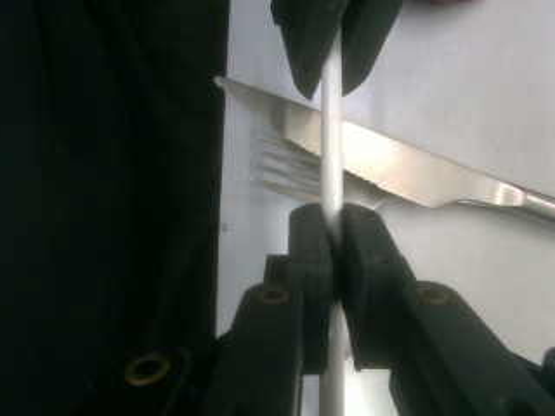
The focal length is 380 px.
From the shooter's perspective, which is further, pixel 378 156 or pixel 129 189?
pixel 129 189

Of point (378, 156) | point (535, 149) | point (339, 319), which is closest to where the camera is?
point (339, 319)

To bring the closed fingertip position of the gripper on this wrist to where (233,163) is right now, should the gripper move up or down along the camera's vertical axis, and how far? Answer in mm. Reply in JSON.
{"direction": "up", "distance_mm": 27}

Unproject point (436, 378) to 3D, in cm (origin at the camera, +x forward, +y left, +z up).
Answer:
(5.3, -2.3, -2.5)

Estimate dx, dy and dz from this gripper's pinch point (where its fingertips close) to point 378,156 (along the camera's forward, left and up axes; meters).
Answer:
(0.030, -0.024, 0.028)

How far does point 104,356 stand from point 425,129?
17.9cm

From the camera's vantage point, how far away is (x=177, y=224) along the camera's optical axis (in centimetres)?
17.6

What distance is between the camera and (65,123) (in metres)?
0.17

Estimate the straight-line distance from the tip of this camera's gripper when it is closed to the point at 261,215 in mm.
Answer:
49

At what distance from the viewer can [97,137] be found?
0.17 m

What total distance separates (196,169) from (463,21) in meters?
0.14

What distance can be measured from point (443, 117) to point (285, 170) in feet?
0.25

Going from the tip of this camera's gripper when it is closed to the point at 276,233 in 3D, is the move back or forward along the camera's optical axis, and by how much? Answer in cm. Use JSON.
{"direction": "forward", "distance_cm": 4.4}

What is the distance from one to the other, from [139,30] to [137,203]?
0.08m

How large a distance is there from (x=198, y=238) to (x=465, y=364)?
13.3 cm

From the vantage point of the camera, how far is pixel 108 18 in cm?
18.0

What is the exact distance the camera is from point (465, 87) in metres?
0.16

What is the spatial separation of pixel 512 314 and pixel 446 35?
0.418 feet

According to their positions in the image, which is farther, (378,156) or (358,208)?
(378,156)

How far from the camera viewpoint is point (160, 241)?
0.18 m

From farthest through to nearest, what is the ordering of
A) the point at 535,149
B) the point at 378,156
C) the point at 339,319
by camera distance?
the point at 535,149 > the point at 378,156 > the point at 339,319

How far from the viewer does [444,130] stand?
0.16 metres

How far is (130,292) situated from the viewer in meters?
0.18

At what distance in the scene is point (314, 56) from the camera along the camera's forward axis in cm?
10.0

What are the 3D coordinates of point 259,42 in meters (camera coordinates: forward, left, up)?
(0.161, 0.008, 0.071)

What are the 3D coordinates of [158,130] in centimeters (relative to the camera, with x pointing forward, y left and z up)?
(18.3, 5.6, 3.7)

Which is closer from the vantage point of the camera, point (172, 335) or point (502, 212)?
point (502, 212)
